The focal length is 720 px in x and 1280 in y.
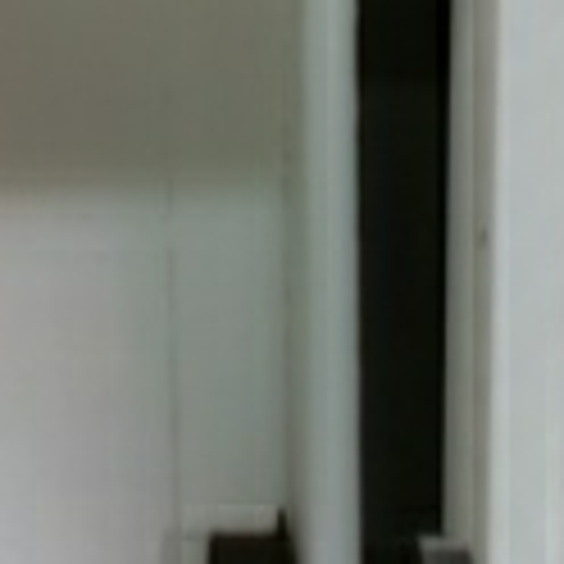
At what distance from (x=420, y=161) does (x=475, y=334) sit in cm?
3.1

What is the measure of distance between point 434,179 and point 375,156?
16 millimetres

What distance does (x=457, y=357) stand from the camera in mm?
181

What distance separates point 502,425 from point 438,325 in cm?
3.0

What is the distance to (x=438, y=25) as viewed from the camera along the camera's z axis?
181 millimetres

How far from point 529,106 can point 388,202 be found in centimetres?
3.9

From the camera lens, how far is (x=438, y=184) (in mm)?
184

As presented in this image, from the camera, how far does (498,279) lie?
0.159 meters

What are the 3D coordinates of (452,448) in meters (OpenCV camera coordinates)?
(0.043, 0.023, 0.183)

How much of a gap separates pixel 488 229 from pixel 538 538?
0.040 metres

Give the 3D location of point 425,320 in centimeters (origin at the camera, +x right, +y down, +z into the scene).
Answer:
(3.7, 0.6, 18.6)

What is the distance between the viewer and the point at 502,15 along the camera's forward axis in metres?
0.155

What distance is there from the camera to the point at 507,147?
157mm

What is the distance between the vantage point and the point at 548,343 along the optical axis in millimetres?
160

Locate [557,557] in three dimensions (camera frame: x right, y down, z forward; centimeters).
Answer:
(6.0, 3.4, 16.2)

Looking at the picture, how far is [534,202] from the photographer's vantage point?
6.21 inches

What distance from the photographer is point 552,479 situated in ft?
0.529
